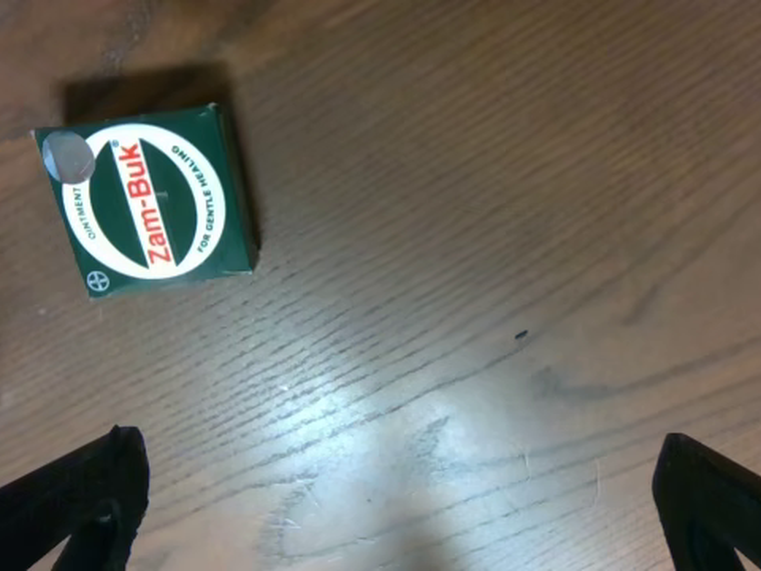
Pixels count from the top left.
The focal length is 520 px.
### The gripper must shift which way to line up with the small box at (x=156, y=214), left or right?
left

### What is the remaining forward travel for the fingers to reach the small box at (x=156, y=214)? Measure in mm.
104

